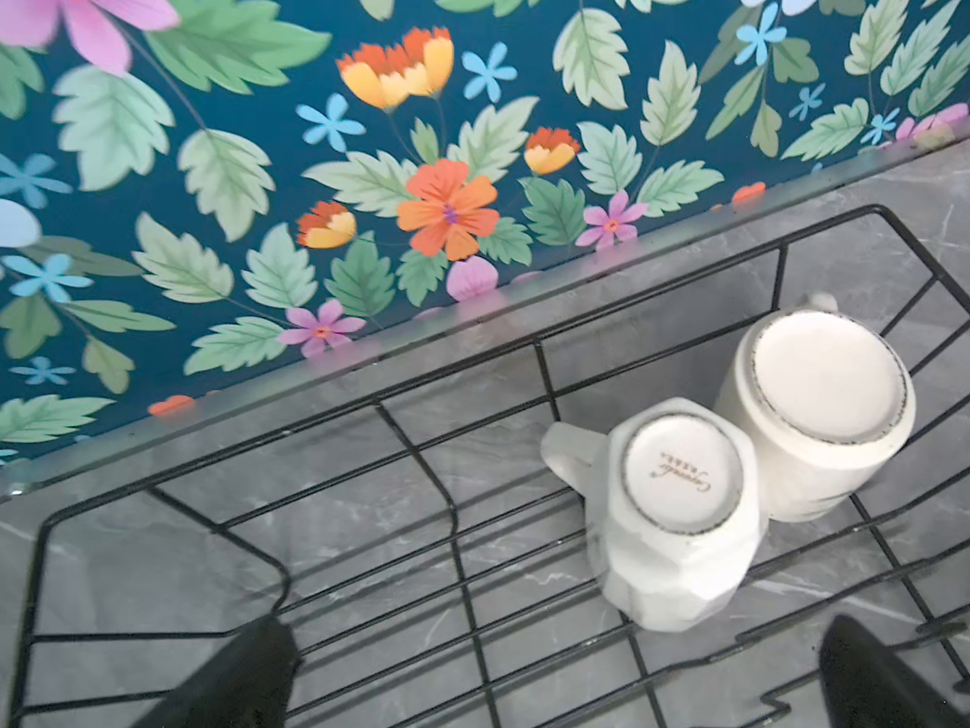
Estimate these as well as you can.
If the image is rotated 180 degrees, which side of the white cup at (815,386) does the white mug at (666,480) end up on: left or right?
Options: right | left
right

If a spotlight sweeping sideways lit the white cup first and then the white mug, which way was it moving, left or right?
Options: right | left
left

